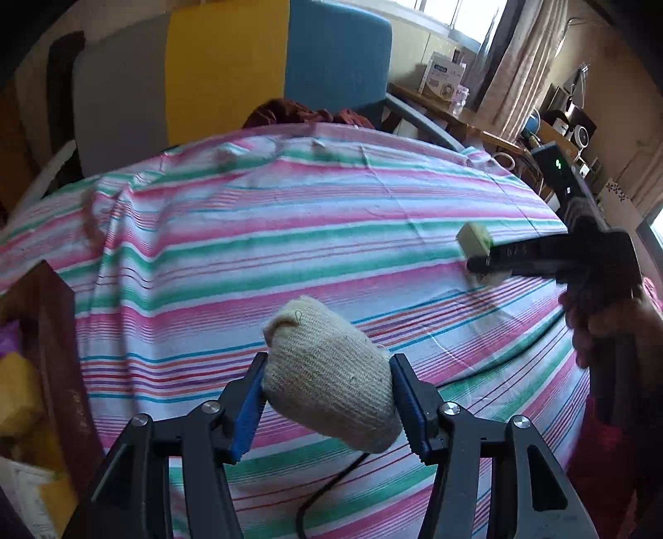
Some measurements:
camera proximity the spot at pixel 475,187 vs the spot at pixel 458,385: The spot at pixel 458,385
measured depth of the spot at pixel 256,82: 56.1 cm
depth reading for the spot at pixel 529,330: 23.1 cm
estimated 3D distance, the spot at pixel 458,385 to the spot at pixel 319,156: 31.5 cm
